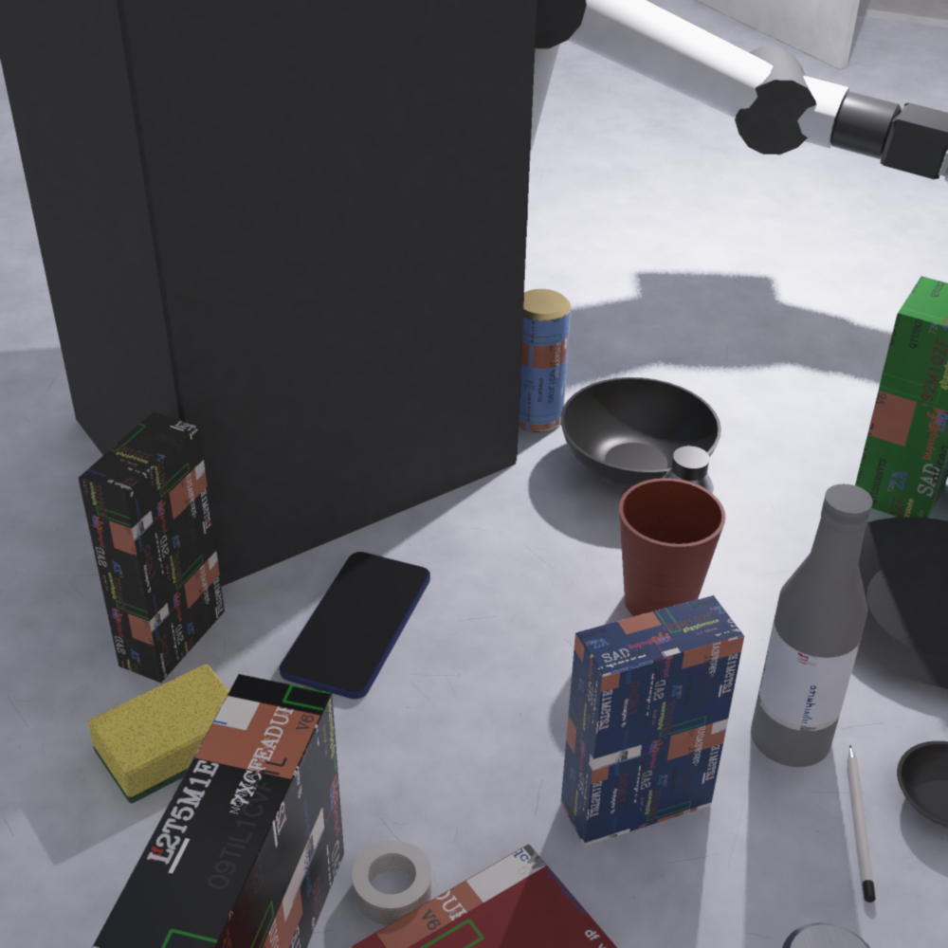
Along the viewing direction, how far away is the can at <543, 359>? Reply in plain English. Looks like 1.247 metres.
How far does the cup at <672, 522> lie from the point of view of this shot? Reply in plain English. Its depth is about 1.109 metres.
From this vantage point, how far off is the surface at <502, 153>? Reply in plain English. It's about 1.053 metres away.
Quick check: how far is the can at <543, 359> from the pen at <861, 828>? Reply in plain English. It's about 0.513 metres.
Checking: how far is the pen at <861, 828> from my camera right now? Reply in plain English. About 0.935 metres from the camera.
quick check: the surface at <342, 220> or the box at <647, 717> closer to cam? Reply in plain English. The box at <647, 717> is in front.
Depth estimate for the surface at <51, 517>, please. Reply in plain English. The surface at <51, 517> sits about 1.194 metres away.
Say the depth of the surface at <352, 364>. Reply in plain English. About 1.080 metres.
